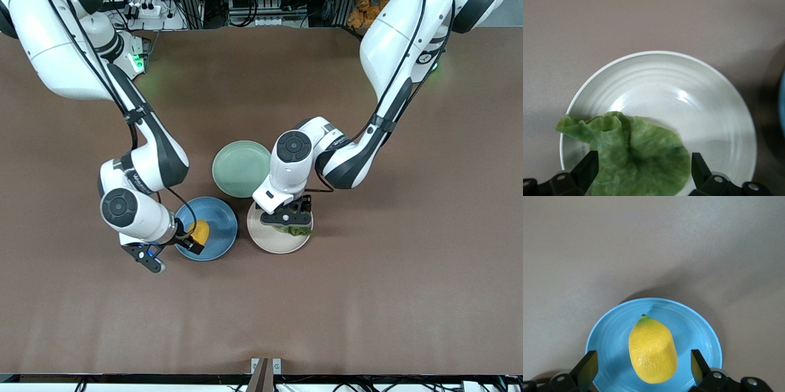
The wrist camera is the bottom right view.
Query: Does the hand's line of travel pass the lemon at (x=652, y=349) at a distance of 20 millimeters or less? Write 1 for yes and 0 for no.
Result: 1
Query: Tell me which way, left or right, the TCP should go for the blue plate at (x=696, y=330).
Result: right
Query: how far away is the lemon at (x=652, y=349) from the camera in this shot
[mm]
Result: 181 millimeters
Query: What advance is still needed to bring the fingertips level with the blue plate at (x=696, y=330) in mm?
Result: 66 millimeters
